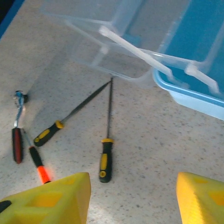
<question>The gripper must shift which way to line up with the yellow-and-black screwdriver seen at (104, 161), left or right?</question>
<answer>left</answer>
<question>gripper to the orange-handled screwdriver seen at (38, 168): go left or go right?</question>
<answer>left</answer>
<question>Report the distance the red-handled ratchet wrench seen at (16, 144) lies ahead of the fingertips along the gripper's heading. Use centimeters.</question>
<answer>around 20.3 centimeters</answer>
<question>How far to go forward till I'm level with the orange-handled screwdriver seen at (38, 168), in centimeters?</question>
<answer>around 16.2 centimeters</answer>
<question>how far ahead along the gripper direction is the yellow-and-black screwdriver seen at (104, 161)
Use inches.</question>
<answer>around 5.1 inches</answer>
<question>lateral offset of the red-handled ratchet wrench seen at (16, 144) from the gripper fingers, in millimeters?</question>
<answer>210 millimeters to the left</answer>
